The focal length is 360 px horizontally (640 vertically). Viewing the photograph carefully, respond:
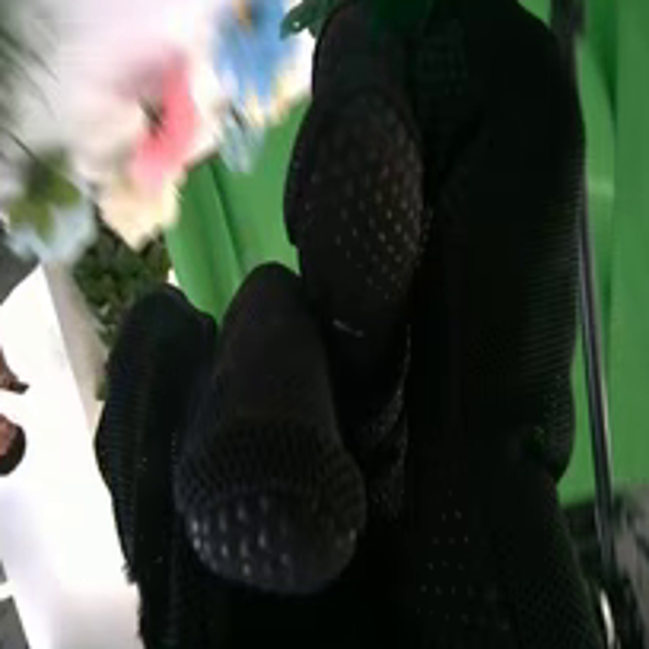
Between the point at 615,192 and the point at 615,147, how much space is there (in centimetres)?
8.2

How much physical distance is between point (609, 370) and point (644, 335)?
12.2 cm

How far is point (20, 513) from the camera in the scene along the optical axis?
107.04 inches

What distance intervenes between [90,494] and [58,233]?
3050 millimetres

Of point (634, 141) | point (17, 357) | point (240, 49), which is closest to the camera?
point (240, 49)

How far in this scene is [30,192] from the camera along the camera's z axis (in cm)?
21.2

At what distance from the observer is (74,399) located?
102.84 inches

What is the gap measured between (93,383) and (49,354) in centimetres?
30.8

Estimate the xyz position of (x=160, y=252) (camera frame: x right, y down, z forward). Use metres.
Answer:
(-1.261, -0.310, 2.733)

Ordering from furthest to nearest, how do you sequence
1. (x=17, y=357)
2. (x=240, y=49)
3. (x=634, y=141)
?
(x=17, y=357), (x=634, y=141), (x=240, y=49)

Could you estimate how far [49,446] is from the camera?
8.685ft

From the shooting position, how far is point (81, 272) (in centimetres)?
271.8

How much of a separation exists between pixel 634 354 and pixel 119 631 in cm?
340.0

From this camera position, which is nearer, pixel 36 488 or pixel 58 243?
pixel 58 243

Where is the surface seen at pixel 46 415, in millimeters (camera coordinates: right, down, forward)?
(-2076, 380, 2620)

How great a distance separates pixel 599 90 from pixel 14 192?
57.18 inches

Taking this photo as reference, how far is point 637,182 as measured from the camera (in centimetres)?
117.3

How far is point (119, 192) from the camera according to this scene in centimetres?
27.3

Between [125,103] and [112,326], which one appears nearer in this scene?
[125,103]

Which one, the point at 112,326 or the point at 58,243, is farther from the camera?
the point at 112,326

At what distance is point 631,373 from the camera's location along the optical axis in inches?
50.77

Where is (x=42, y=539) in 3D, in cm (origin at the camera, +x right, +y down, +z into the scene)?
(-219.3, 94.1, 273.8)

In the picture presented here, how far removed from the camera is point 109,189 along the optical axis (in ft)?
0.89
